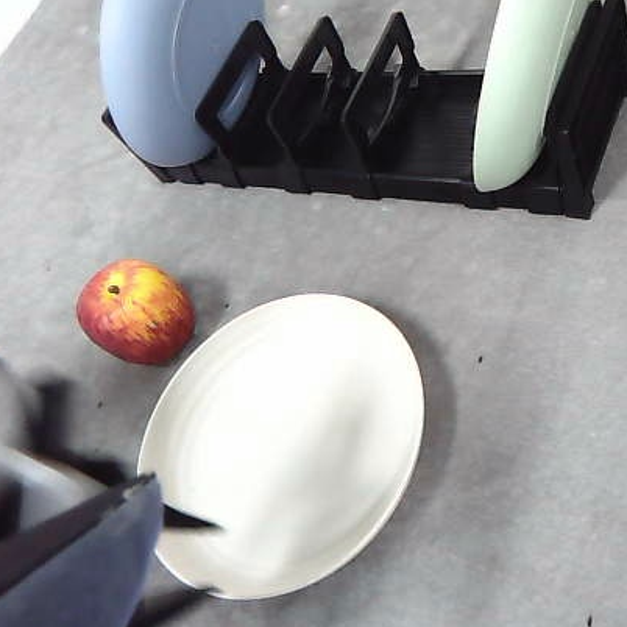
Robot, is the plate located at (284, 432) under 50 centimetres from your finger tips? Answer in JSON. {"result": true}
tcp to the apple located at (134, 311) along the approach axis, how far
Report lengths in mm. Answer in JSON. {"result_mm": 350}
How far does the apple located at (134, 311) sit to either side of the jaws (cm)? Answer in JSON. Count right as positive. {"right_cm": -19.6}
